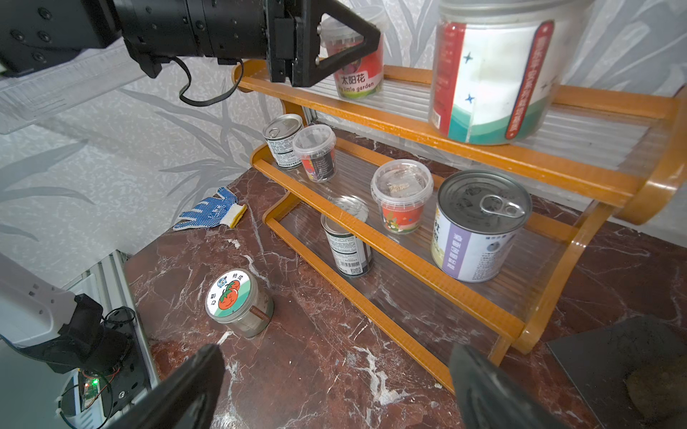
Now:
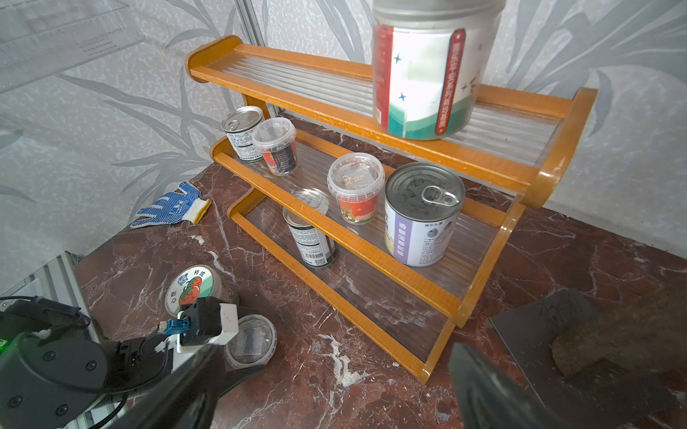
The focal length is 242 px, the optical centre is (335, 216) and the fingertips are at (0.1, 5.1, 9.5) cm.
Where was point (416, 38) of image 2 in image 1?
[493, 34]
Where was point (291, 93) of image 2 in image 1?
[338, 100]
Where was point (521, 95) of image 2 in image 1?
[607, 95]
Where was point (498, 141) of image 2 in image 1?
[581, 146]
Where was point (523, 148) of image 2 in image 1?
[613, 153]
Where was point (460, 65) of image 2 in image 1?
[543, 62]
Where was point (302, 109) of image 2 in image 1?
[350, 115]
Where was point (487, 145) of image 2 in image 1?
[567, 151]
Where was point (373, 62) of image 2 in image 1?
[434, 64]
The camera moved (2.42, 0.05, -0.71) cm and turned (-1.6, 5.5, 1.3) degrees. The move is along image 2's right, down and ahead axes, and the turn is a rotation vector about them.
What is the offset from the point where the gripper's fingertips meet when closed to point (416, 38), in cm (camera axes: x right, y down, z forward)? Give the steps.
Same point in image 1: (493, 34)
Lens distortion: small
Corrected for the turn = (493, 34) rotated by (1.6, -5.5, -1.3) degrees = (461, 30)
Shift in x = 461 − 416 = 45 px
Pixels from centre = 461 − 335 = 126 px
Depth = (focal length × move right − pixels from centre × move ahead) / shift = (242 × 2.42 − 126 × (-0.71)) / 45 = (585.64 − (-89.46)) / 45 = 675.1 / 45 = 15.0 cm
Right of the camera ≈ 5.0 cm
Down from the camera ≈ -10.3 cm
From the fingertips = (right, down, depth) − fingertips = (5.0, -10.3, 15.0) − (0.1, 5.1, 9.5) = (4.9, -15.4, 5.5) cm
Is that point where the fingertips would close? no
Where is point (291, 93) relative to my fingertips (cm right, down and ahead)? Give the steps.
Same point in image 1: (338, 100)
Lens distortion: small
Corrected for the turn = (338, 100) rotated by (1.6, -5.5, -1.3) degrees = (312, 91)
Shift in x = 312 − 291 = 21 px
Pixels from centre = 312 − 335 = -23 px
Depth = (focal length × move right − pixels from centre × move ahead) / shift = (242 × 2.42 − (-23) × (-0.71)) / 21 = (585.64 − 16.33) / 21 = 569.31 / 21 = 27.1 cm
Right of the camera ≈ -5.0 cm
Down from the camera ≈ -12.8 cm
From the fingertips = (right, down, depth) − fingertips = (-5.0, -12.8, 27.1) − (0.1, 5.1, 9.5) = (-5.1, -17.9, 17.6) cm
Is that point where the fingertips would close? no
